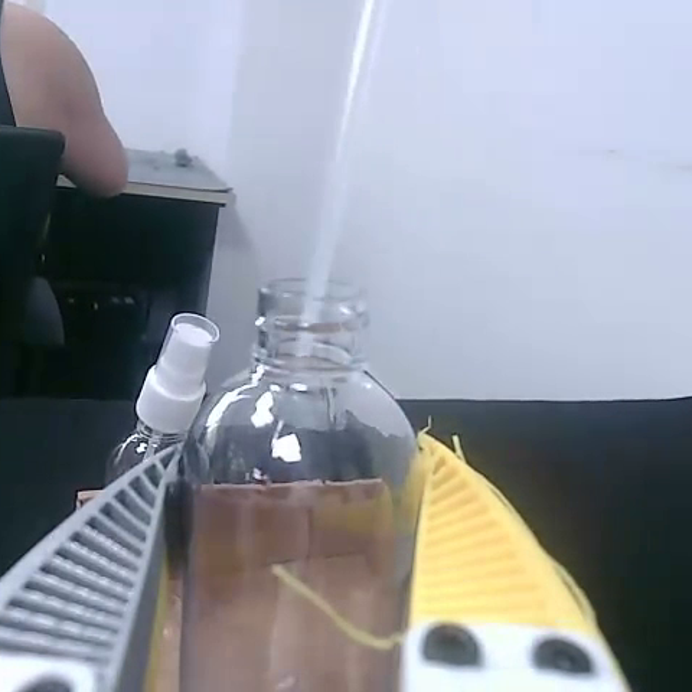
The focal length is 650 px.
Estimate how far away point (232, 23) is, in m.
1.496
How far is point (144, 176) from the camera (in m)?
1.389
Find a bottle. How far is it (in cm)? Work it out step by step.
Pixel: (299, 454)
Endpoints: (182, 485), (407, 485)
Apparent span = 407 - 182 = 225 px
True span ≈ 3.8 cm
Depth = focal length × true span / apparent span = 650 × 3.8 / 225 = 11.0 cm
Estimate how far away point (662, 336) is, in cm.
74.5
